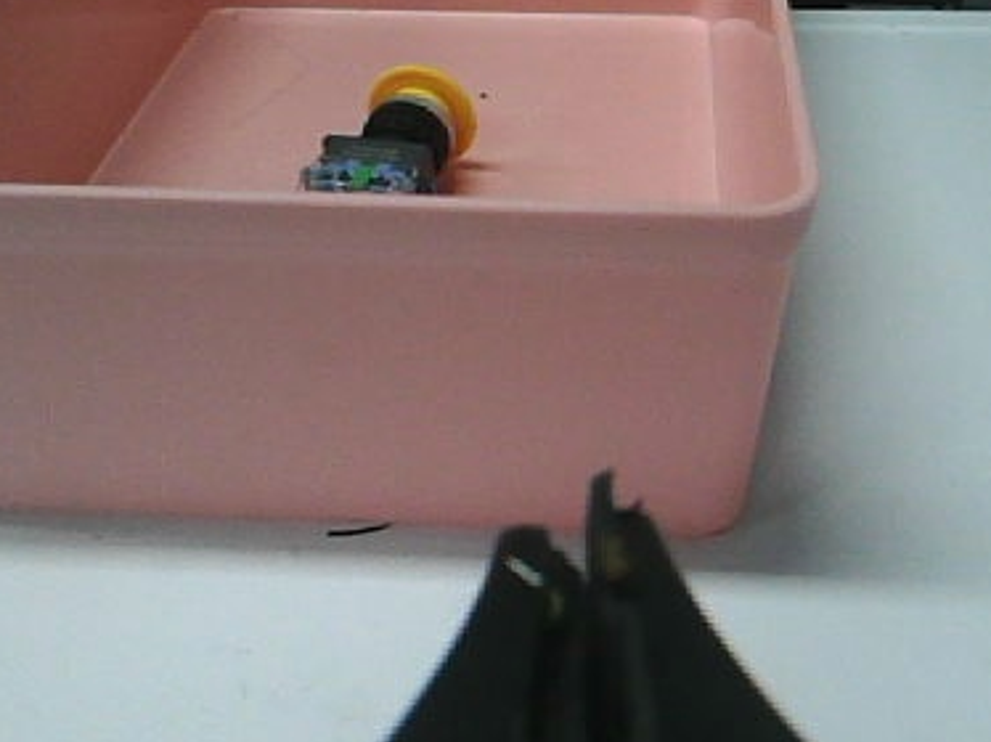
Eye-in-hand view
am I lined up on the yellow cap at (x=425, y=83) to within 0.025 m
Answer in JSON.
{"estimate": false}
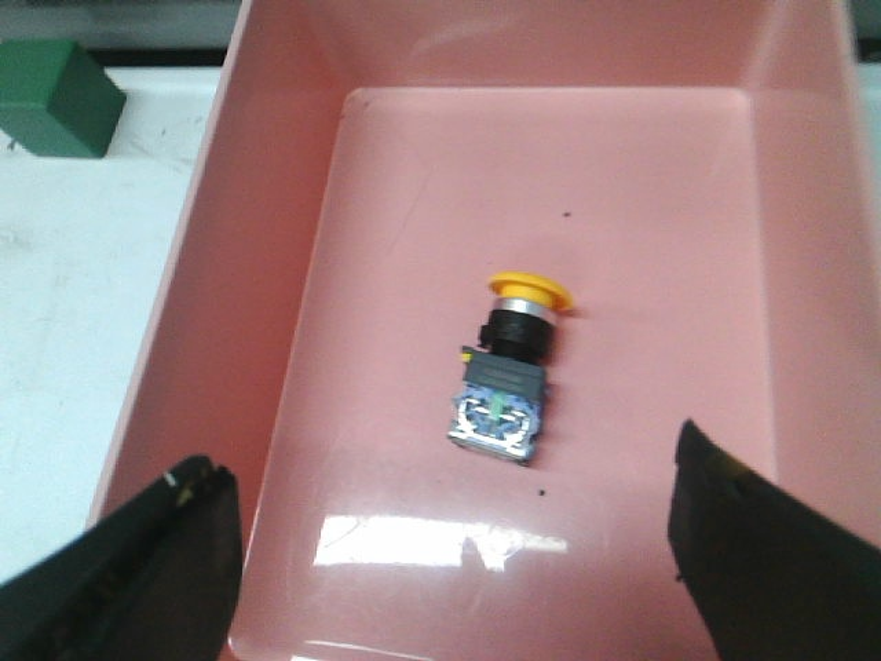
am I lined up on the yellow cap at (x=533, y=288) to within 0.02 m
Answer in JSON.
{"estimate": false}
